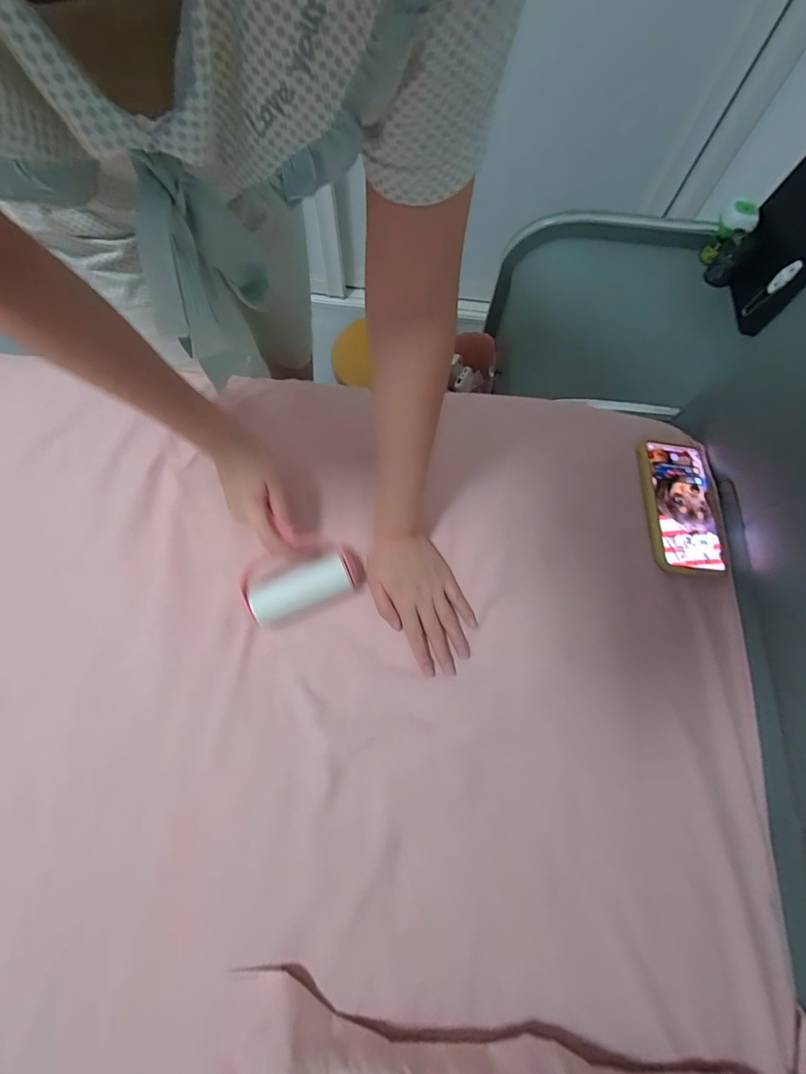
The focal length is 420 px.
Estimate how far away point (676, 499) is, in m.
0.495
